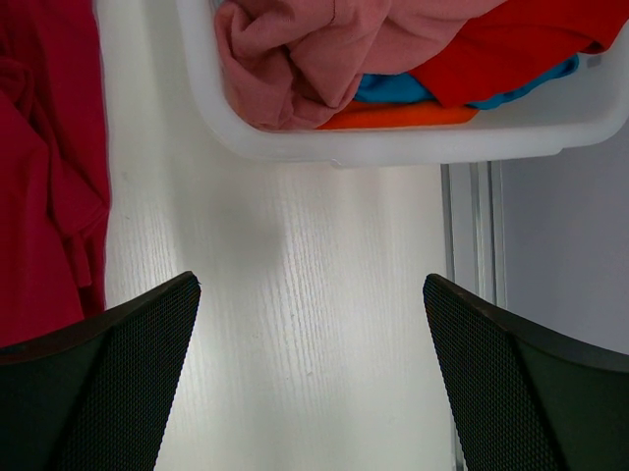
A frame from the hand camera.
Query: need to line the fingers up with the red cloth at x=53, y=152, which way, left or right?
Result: left
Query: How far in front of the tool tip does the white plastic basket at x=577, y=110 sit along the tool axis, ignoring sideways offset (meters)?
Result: 0.136
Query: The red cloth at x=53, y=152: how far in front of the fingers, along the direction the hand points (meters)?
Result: 0.093
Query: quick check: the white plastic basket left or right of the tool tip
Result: right
